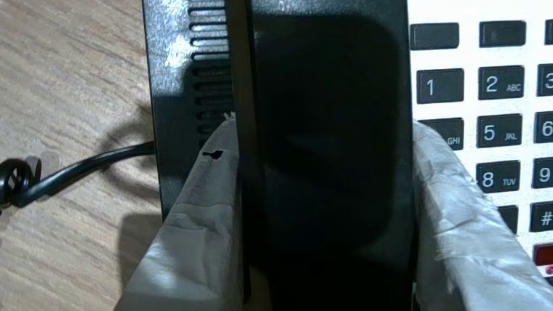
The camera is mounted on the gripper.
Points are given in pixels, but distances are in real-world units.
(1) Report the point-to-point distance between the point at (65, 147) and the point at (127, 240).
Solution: Approx. 4 centimetres.
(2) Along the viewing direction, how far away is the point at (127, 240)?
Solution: Approx. 18 centimetres.
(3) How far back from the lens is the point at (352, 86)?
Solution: Approx. 11 centimetres.
